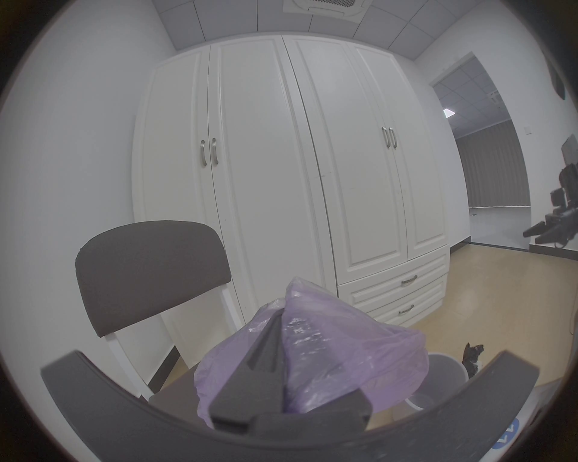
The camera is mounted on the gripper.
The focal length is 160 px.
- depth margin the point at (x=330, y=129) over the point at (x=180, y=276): 243 mm
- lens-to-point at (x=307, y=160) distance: 561 mm
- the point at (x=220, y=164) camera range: 525 mm
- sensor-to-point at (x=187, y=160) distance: 507 mm
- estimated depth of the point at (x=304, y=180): 565 mm
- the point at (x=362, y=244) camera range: 612 mm
